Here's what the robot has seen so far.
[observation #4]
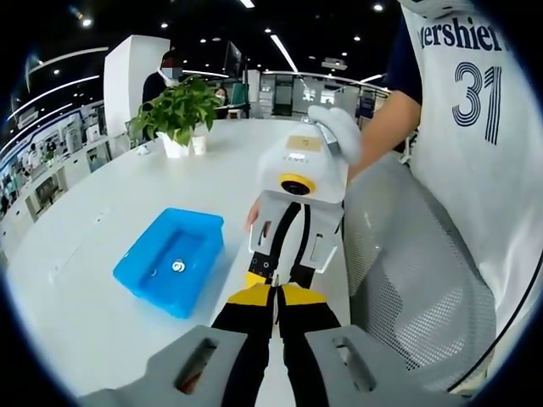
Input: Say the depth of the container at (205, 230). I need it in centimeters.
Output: 29.3
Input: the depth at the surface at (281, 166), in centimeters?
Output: 12.2
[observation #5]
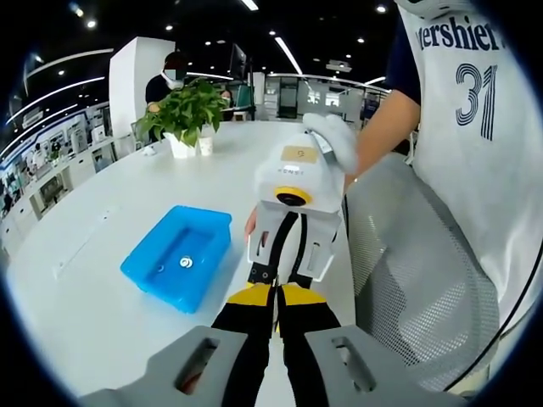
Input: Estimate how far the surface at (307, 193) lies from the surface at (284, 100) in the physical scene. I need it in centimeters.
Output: 632.3
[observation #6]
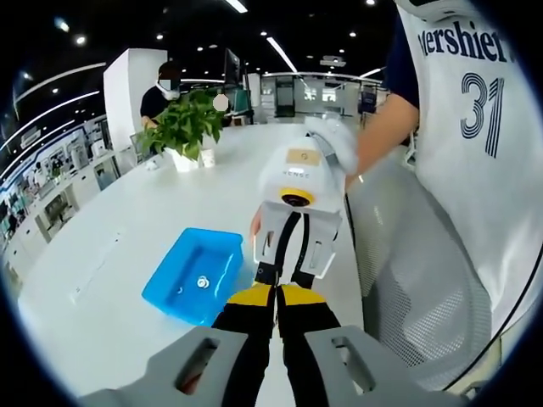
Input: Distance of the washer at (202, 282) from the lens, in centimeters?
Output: 26.9
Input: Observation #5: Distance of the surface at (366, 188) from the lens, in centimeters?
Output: 38.2
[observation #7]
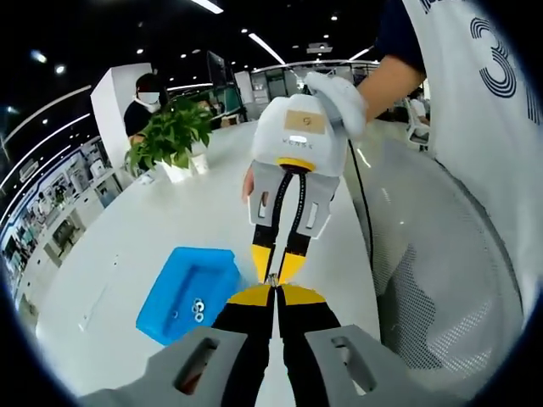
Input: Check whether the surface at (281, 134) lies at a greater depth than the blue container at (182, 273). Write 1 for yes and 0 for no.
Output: 0
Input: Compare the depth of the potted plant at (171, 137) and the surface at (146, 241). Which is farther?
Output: potted plant at (171, 137)
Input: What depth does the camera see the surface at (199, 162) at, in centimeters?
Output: 66.4
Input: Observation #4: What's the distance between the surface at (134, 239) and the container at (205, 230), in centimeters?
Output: 16.8
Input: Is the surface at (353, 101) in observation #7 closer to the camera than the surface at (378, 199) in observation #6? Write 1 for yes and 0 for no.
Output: 1
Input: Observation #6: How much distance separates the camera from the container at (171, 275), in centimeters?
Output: 25.7
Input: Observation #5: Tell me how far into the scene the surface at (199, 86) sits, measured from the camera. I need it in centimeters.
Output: 56.8
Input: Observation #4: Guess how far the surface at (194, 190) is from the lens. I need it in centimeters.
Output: 44.6
